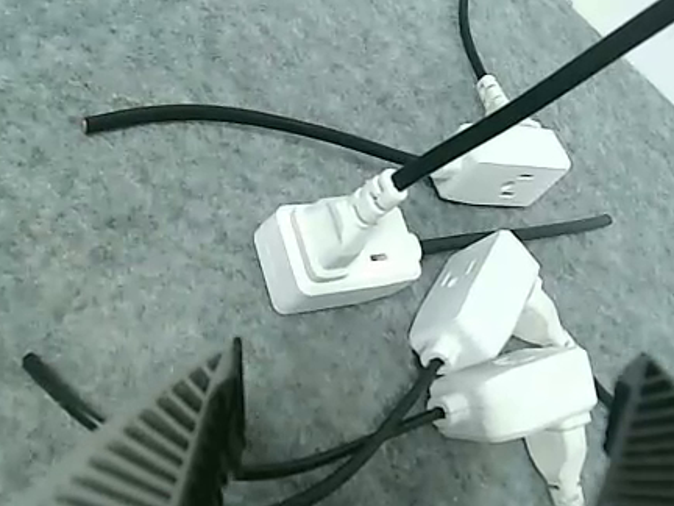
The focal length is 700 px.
### I'd like the distance from the camera to point x=209, y=297.
A: 10.3 centimeters
B: 20.7 centimeters
B: 20.7 centimeters

### Is point x=251, y=250 less than 10 centimeters from the camera?
A: Yes
B: No
B: No

### Is point x=181, y=322 in excess of 10 centimeters from the lens?
A: No
B: Yes
B: Yes

